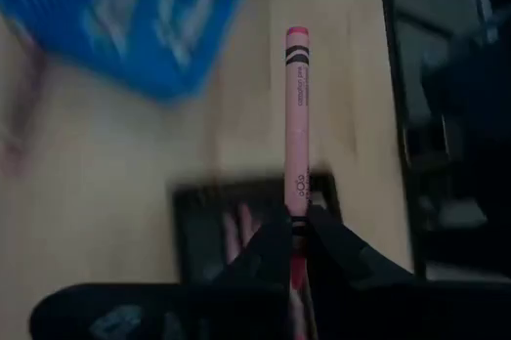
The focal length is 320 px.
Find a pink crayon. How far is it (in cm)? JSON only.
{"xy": [297, 41], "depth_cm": 10.8}
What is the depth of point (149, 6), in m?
0.24
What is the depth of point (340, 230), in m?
0.09
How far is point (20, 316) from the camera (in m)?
0.18
